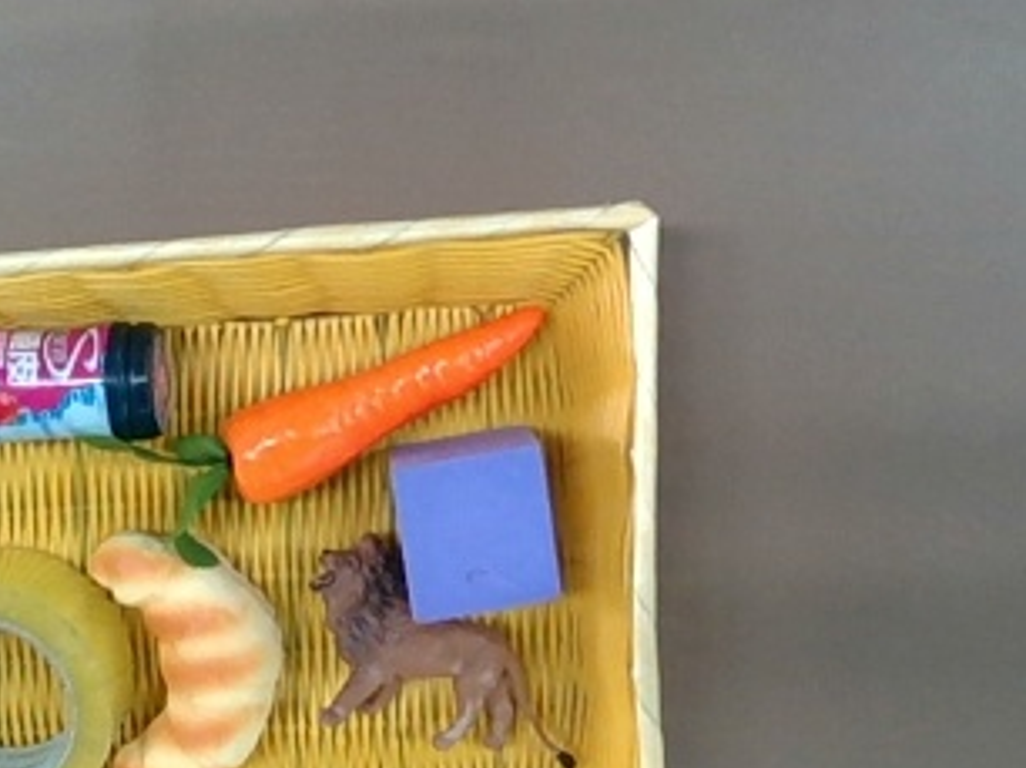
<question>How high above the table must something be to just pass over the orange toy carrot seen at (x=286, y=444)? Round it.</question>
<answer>around 4 cm</answer>
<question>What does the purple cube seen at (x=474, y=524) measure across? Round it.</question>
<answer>around 6 cm</answer>
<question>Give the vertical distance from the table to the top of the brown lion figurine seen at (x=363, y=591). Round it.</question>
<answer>around 4 cm</answer>
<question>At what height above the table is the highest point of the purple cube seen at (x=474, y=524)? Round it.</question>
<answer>around 6 cm</answer>
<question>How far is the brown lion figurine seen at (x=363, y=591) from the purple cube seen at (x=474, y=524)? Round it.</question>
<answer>around 6 cm</answer>
